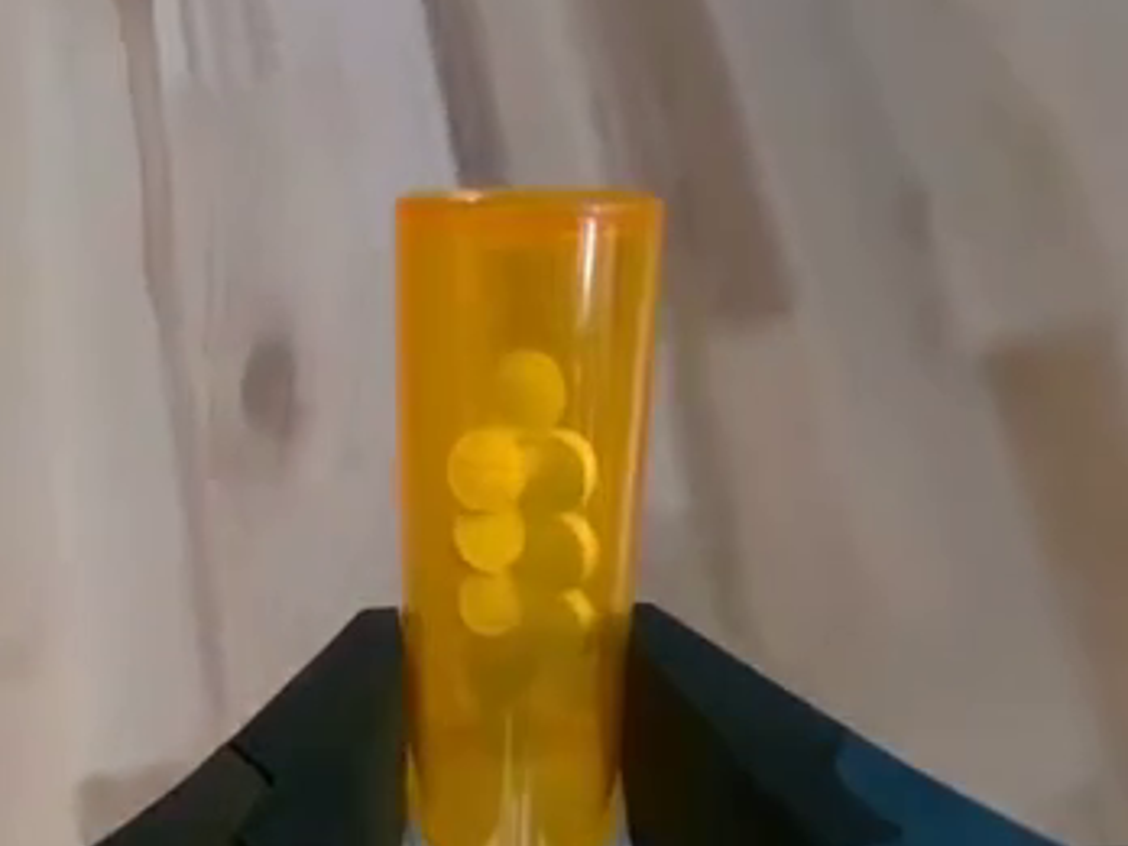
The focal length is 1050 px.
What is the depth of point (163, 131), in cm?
33.2
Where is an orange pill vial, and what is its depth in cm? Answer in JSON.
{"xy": [526, 517], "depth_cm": 8.8}
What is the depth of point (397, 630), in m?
0.099
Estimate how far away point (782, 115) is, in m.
0.314
